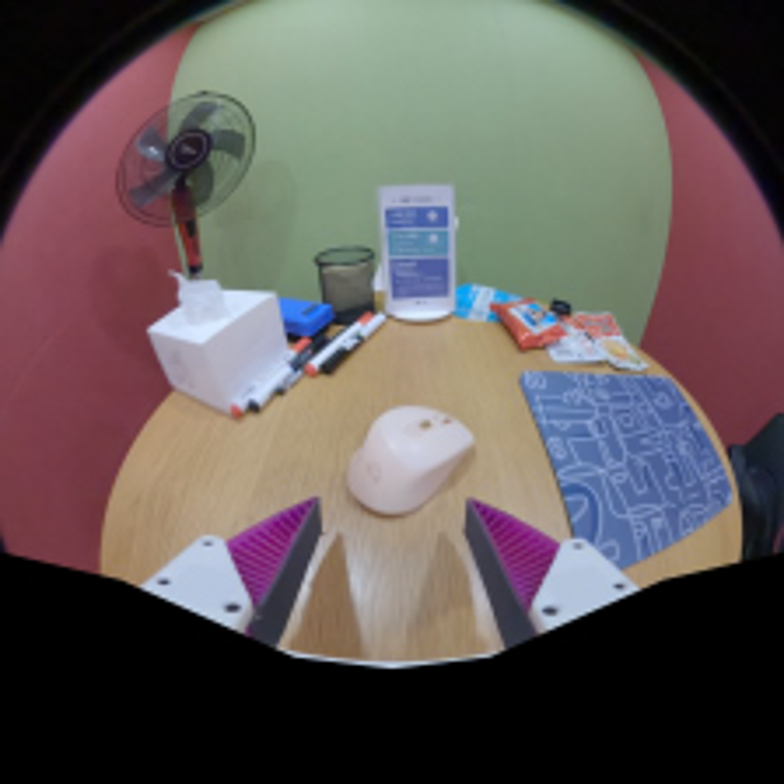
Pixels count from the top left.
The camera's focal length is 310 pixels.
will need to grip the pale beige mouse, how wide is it Around 2.6 in
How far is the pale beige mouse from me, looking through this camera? Around 8.6 in
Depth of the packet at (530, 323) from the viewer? Around 15.6 in
